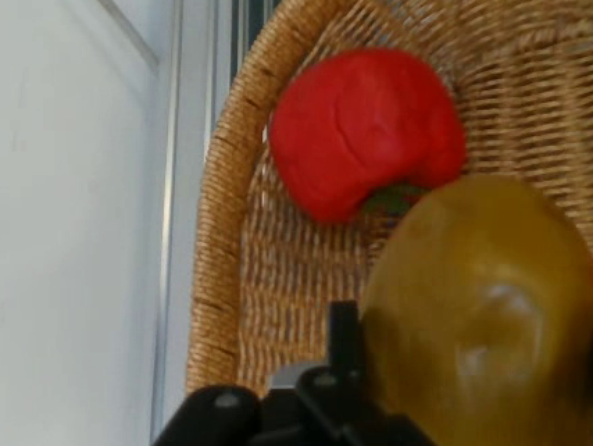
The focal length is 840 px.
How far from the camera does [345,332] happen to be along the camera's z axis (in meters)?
0.16

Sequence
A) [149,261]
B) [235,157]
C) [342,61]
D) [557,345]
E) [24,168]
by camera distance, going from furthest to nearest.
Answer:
[149,261]
[24,168]
[235,157]
[342,61]
[557,345]

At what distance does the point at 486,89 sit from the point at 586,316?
221 millimetres

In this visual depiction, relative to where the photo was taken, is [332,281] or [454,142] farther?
[332,281]

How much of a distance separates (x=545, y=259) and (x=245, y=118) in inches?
8.66

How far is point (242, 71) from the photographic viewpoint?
0.37 meters

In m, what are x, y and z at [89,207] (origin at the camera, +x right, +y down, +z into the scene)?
(-0.126, -0.009, 0.517)

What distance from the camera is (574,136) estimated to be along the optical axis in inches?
13.60

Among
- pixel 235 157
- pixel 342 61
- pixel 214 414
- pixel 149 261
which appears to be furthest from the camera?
pixel 149 261

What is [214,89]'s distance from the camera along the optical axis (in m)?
0.52

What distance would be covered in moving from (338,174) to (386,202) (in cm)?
2.7

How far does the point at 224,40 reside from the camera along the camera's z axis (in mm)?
532

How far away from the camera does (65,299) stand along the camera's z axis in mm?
489

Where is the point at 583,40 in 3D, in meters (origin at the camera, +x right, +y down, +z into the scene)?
(0.122, -0.078, 0.354)

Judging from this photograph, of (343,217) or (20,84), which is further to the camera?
(20,84)

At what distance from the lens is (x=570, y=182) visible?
341 mm

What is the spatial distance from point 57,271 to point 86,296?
0.92 inches

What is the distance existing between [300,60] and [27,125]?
0.660 ft

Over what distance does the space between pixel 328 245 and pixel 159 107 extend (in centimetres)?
21.7

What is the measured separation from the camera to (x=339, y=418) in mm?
124

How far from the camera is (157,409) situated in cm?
48.2

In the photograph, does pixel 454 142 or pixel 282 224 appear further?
pixel 282 224

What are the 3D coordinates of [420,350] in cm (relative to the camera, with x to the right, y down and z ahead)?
(2.5, 2.6, 17.0)
